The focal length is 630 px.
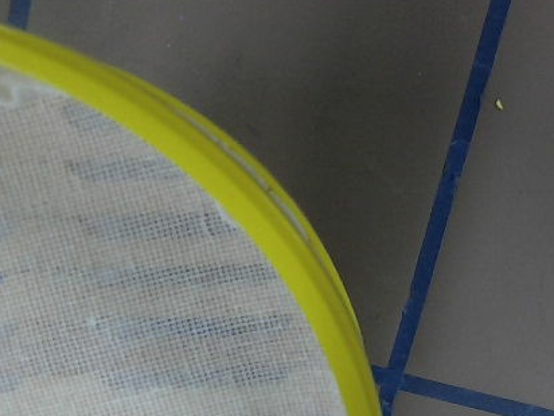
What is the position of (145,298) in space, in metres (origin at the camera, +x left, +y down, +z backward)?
(0.034, 0.023, -0.163)

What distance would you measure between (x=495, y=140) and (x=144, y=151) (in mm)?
224

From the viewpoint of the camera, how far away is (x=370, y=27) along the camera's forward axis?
0.322m

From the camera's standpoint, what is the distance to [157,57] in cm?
33.2

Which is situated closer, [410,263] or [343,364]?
[343,364]

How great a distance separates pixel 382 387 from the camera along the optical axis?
13.46 inches

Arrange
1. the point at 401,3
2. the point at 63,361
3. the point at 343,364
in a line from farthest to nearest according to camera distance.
the point at 401,3, the point at 63,361, the point at 343,364

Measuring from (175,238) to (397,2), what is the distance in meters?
0.214

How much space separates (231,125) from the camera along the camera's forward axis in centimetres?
33.3

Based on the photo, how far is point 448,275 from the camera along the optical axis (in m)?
0.332

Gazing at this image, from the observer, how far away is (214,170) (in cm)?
12.6

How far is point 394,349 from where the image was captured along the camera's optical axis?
0.339m

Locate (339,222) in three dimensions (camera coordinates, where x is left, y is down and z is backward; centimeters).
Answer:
(-3.4, 0.8, -33.4)

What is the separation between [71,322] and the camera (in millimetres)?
165

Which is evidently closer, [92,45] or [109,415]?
[109,415]

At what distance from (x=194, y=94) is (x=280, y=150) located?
52 millimetres

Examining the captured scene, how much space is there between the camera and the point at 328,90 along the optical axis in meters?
0.327

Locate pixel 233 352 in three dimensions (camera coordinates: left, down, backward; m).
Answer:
(0.011, 0.037, -0.162)

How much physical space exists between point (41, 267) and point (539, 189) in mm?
257

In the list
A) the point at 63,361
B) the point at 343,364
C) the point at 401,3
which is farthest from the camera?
the point at 401,3

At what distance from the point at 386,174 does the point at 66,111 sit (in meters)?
0.206

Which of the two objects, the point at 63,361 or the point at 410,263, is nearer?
the point at 63,361

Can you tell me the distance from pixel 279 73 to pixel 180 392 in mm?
203
